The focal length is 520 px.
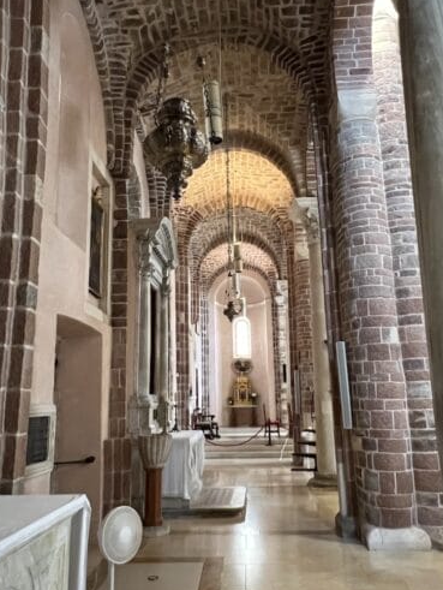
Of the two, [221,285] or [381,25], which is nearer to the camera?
[381,25]

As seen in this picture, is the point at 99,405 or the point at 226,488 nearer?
the point at 99,405

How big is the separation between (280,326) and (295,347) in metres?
7.50

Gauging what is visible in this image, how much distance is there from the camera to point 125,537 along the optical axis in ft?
9.95

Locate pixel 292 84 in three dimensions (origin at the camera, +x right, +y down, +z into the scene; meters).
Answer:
(1.25, -3.71, 8.94)

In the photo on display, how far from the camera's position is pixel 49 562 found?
2.83 metres

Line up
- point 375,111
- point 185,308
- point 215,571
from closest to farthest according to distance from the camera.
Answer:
point 215,571 < point 375,111 < point 185,308

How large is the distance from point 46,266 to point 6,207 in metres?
0.86

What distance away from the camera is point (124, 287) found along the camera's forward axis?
23.6 ft

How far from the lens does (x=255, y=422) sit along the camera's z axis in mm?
23974

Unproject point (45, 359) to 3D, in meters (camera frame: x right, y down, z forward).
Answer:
(-1.59, 0.58, 4.68)

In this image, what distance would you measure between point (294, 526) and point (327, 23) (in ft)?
20.9

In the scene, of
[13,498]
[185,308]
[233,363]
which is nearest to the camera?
[13,498]

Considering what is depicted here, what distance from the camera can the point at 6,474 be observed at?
385cm

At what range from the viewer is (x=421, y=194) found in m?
3.13

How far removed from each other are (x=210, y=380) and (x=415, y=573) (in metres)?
18.4

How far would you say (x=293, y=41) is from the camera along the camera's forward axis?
274 inches

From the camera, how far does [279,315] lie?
21647 mm

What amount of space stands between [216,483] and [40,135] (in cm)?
694

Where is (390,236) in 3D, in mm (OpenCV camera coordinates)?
(1980, -689, 6003)

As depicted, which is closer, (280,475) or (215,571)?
(215,571)

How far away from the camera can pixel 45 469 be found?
15.1 ft

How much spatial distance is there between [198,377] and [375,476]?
14.9 meters
